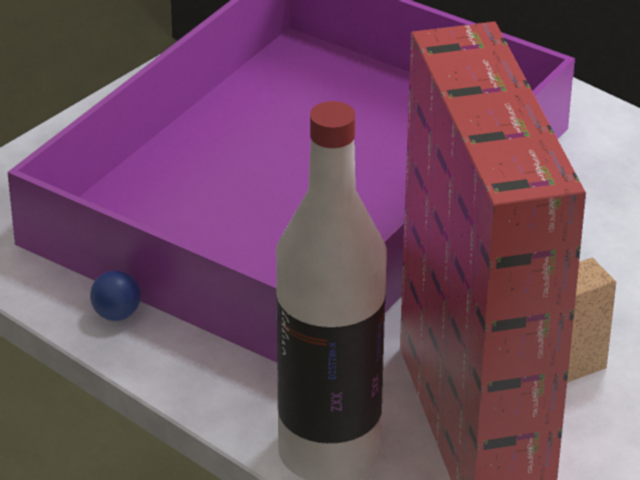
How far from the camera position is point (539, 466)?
1.53 m

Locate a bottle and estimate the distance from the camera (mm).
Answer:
(330, 314), 1497 mm

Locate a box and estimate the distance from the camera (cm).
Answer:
[487,258], 140.9 cm

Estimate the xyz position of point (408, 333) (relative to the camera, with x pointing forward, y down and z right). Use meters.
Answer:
(1.674, 0.071, 0.067)

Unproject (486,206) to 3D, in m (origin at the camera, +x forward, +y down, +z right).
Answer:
(1.394, -0.021, 0.106)

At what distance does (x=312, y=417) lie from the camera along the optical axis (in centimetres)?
155.9

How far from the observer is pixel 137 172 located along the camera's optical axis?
1.89m

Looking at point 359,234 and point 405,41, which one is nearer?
point 359,234

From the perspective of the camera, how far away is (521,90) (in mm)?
1475

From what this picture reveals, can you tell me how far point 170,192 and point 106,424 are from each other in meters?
0.85

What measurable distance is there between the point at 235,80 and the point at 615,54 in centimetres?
85.5

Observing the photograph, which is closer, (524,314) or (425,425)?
(524,314)

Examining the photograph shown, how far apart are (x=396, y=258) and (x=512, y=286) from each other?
313 millimetres

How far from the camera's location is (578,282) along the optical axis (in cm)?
164.0

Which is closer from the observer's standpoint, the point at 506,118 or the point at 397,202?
the point at 506,118

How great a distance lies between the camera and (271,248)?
5.927ft

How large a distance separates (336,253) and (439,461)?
0.22m

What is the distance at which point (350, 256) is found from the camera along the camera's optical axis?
1479mm

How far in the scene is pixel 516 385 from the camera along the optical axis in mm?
1479
